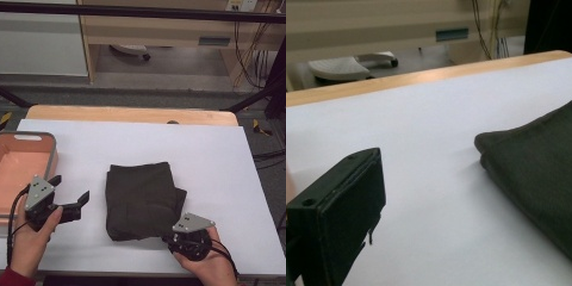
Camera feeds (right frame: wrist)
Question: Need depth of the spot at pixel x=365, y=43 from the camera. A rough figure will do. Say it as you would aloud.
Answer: five feet

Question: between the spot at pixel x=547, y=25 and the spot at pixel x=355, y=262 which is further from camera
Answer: the spot at pixel x=547, y=25

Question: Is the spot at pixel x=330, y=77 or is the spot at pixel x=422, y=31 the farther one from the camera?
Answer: the spot at pixel x=330, y=77

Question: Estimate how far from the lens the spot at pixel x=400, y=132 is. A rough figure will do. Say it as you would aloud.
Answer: one foot

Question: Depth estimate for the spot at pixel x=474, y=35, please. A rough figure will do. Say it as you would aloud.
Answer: five feet

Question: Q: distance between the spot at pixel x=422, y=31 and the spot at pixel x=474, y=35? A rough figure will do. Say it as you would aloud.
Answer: one foot

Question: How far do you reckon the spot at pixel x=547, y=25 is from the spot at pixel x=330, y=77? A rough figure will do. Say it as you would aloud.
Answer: four feet

